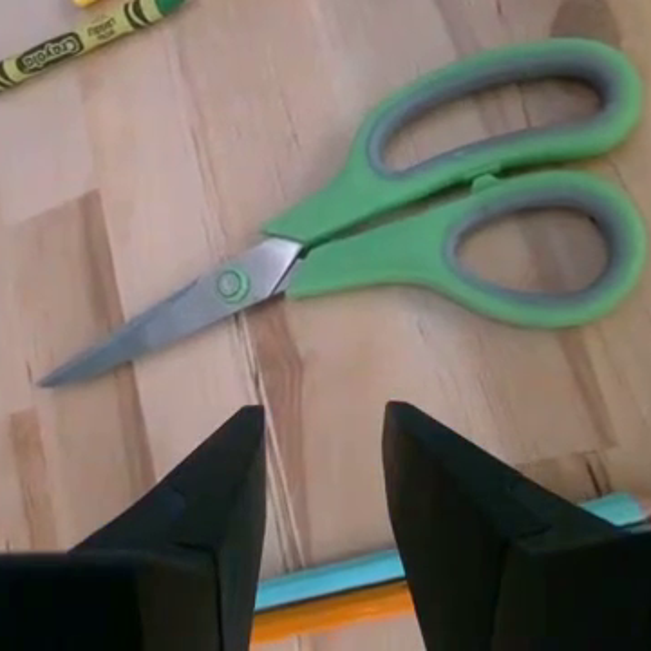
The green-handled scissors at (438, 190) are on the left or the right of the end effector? right
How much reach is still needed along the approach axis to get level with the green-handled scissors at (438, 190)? 6.7 cm
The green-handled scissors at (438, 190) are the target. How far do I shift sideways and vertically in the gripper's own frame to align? right 3.6 cm; up 3.5 cm
